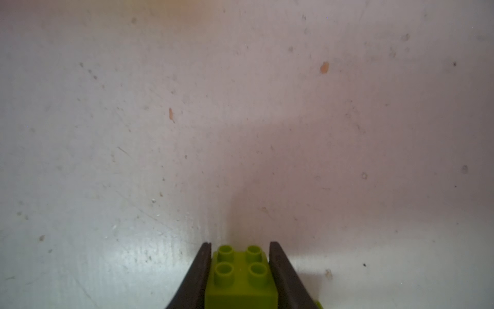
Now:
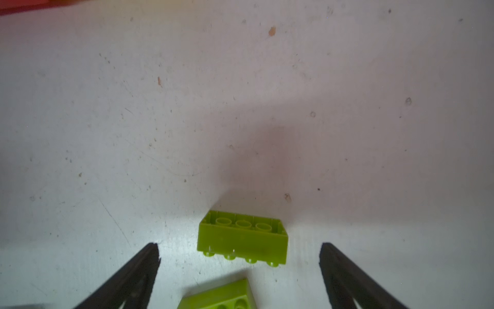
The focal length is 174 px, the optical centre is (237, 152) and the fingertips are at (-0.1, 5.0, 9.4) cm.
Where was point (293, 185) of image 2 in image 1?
[336, 259]
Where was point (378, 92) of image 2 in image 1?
[437, 155]
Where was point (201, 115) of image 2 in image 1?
[227, 165]
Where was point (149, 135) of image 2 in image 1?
[153, 188]
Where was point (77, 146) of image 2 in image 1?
[38, 196]
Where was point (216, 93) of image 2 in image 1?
[249, 138]
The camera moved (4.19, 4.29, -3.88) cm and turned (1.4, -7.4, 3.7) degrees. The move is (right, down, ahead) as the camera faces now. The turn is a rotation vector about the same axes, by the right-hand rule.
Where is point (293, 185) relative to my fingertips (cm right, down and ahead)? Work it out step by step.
Same point in image 1: (336, 259)
Lens distortion: small
Without the rotation = (336, 259) rotated by (-1.4, 7.4, -3.7) degrees = (378, 267)
Shift in x = 378 - 293 = 85 px
Pixels from centre = 378 - 237 = 141 px
Depth = (focal length * move right - pixels from centre * move ahead) / shift = (174 * 4.19 - 141 * (-3.88)) / 85 = (729.06 - (-547.08)) / 85 = 1276.14 / 85 = 15.0 cm
Right of the camera ≈ 4.9 cm
Down from the camera ≈ 2.6 cm
From the fingertips = (right, down, depth) - fingertips = (4.9, 2.6, 15.0) - (-0.1, 5.0, 9.4) = (5.0, -2.4, 5.6) cm
Between the fingers? no
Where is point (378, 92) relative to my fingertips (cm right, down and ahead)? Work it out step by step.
Same point in image 1: (437, 155)
Lens distortion: small
Without the rotation = (437, 155) rotated by (-1.4, 7.4, -3.7) degrees = (498, 144)
Shift in x = 498 - 378 = 120 px
Pixels from centre = 498 - 237 = 261 px
Depth = (focal length * move right - pixels from centre * move ahead) / shift = (174 * 4.19 - 261 * (-3.88)) / 120 = (729.06 - (-1012.68)) / 120 = 1741.74 / 120 = 14.5 cm
Right of the camera ≈ 11.8 cm
Down from the camera ≈ -4.8 cm
From the fingertips = (right, down, depth) - fingertips = (11.8, -4.8, 14.5) - (-0.1, 5.0, 9.4) = (11.9, -9.8, 5.1) cm
Between the fingers? no
